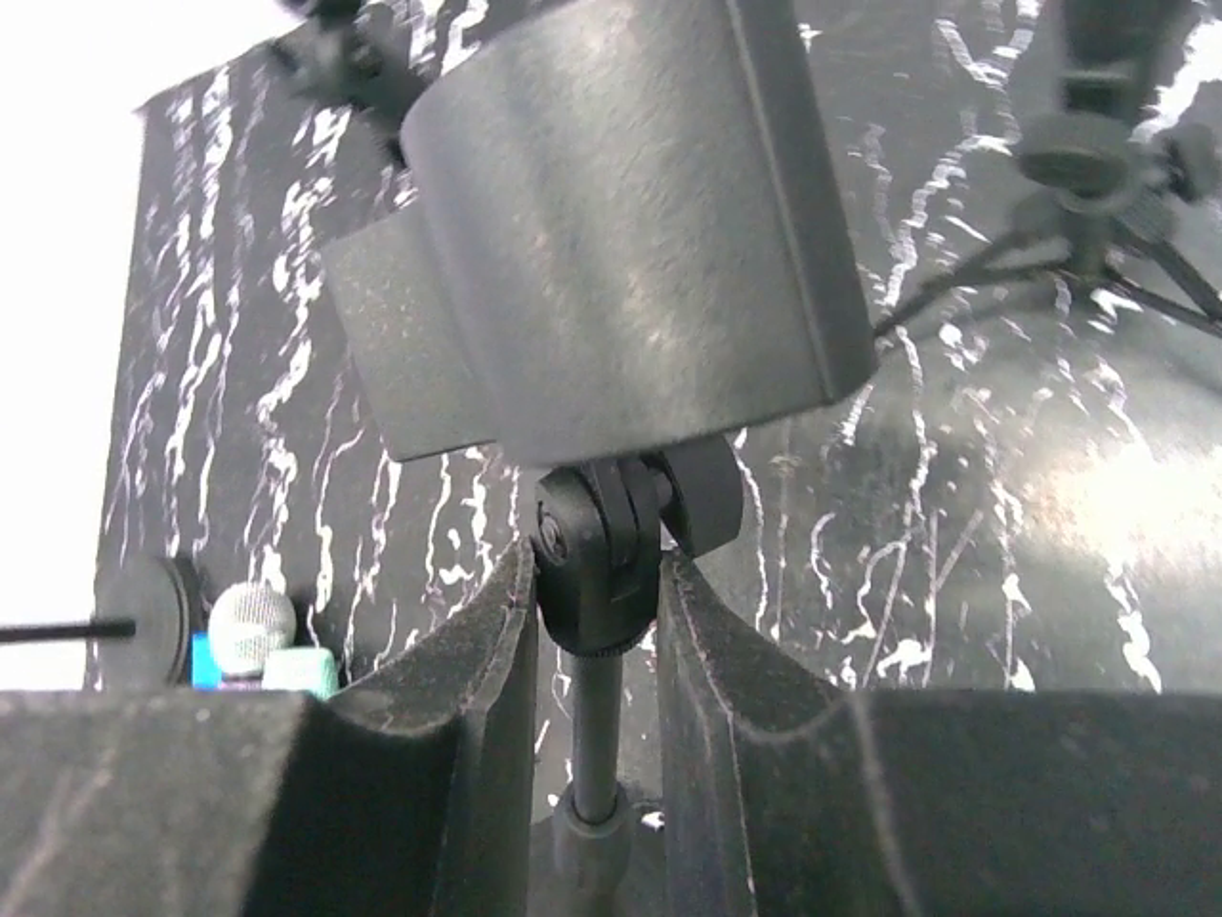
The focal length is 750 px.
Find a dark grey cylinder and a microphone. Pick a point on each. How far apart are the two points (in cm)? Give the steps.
Dark grey cylinder: at (625, 176), depth: about 8.7 cm
Microphone: at (252, 621), depth: about 45.2 cm
Offset in the image plane: about 25.4 cm
Depth offset = 45.2 - 8.7 = 36.5 cm
Distance = sqrt(offset in the image plane^2 + depth offset^2) = sqrt(25.4^2 + 36.5^2) = 44.5 cm
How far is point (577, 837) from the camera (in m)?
0.20
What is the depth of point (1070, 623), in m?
0.28
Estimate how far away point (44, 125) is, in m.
0.65
